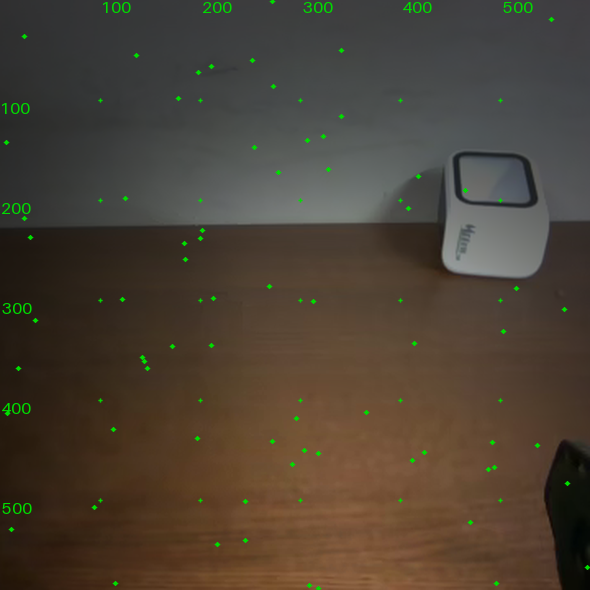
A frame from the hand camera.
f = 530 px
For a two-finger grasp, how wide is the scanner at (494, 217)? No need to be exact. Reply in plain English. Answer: The scanner at (494, 217) measures 9 centimetres across.
